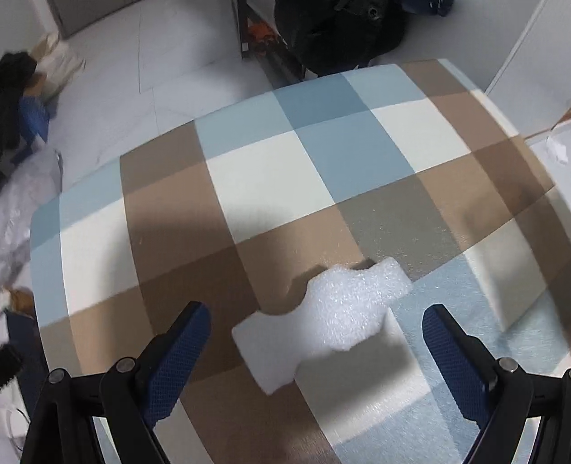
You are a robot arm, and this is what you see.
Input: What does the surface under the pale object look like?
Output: Brown, cream and blue-grey checks
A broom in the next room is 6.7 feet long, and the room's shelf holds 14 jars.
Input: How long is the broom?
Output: 6.7 feet
Input: How far is the checkered table at pixel (270, 177) from where the picture was taken in inches? Roughly is fine.
Output: The checkered table at pixel (270, 177) sits about 7 in away.
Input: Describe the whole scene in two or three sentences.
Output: A small, pale, lumpy object with a wavy outline lies on a surface patterned with brown, cream and blue-grey blocks. Two dark, rounded gripper fingers reach in from the bottom of the view, one on either side of it. Beyond the edge of the surface there is a grey area with some dark items and what looks like clear plastic.
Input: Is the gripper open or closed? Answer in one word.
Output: Open
